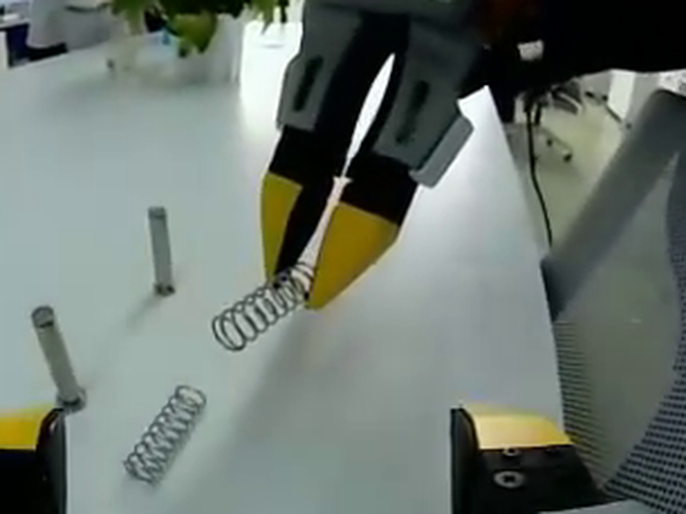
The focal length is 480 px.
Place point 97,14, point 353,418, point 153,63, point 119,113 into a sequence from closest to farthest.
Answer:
1. point 353,418
2. point 119,113
3. point 153,63
4. point 97,14

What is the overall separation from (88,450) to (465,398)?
0.623 feet

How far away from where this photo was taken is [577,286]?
12.93 inches

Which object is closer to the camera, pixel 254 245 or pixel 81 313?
pixel 81 313

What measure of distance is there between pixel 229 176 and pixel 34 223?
7.72 inches

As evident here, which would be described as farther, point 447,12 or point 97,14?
point 97,14

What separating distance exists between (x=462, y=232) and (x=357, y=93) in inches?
8.93

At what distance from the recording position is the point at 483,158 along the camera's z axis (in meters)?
0.579

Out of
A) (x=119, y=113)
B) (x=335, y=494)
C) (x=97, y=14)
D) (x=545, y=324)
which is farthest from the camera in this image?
(x=97, y=14)

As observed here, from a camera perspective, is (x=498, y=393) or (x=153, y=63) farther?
(x=153, y=63)

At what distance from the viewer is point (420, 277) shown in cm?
33.9

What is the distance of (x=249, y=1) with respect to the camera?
66.5cm

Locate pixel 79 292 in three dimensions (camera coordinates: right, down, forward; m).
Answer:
(-0.170, 0.027, 0.275)

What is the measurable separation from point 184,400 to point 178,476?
0.046 metres

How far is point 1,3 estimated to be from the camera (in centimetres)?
287.4

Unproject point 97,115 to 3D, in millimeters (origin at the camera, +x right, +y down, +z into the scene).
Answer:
(-353, -205, 600)

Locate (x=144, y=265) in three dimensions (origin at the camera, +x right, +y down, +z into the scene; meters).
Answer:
(-0.138, 0.008, 0.312)

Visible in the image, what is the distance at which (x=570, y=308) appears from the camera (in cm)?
32.4

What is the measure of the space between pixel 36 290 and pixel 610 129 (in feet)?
14.180

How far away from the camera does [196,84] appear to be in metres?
0.768

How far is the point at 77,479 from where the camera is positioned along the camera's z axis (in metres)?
0.168

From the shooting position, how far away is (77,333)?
24.4 cm

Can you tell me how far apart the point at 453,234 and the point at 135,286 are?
0.843 feet
